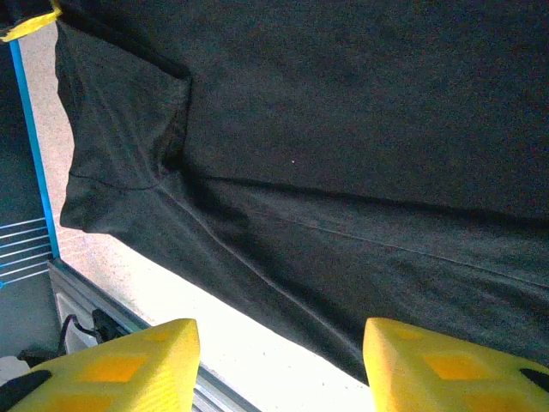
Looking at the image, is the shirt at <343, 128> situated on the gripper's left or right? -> right
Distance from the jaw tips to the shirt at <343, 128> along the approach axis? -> 5.4 inches
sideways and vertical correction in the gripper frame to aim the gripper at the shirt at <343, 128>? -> 1.5 inches to the right, then 1.0 inches up
